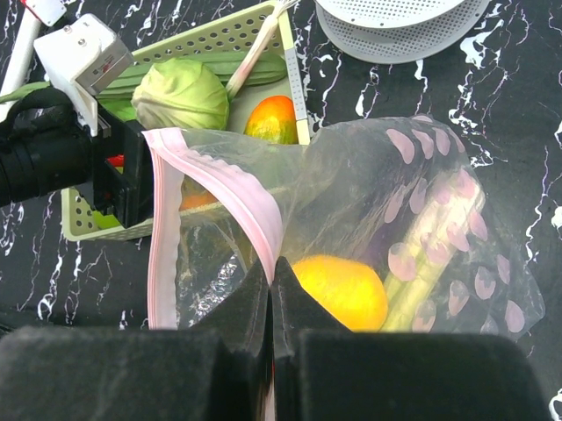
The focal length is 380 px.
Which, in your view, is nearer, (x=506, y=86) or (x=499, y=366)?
(x=499, y=366)

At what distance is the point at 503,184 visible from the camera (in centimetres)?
37.6

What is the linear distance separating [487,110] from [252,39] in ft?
0.864

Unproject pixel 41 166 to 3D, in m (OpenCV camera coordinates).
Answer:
(-0.167, -0.031, 0.261)

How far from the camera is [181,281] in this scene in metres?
0.186

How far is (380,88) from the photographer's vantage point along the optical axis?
43.2cm

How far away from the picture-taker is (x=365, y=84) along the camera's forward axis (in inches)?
17.24

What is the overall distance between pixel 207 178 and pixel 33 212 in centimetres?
54.6

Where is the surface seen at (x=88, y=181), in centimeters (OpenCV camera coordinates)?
(-15.3, -2.3, 29.8)

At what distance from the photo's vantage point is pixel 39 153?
0.854ft

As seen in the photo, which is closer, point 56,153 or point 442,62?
point 56,153

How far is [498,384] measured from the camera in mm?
31

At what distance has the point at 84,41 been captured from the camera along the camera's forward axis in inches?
9.78

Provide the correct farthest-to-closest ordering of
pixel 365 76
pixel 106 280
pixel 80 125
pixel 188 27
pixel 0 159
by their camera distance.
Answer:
pixel 188 27
pixel 106 280
pixel 365 76
pixel 80 125
pixel 0 159

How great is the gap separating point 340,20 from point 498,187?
230mm

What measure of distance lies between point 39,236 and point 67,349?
2.011 ft

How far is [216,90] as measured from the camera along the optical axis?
39.4 cm

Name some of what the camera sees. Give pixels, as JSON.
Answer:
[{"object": "zip-top bag", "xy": [394, 202]}, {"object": "yellow pepper", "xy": [342, 289]}]
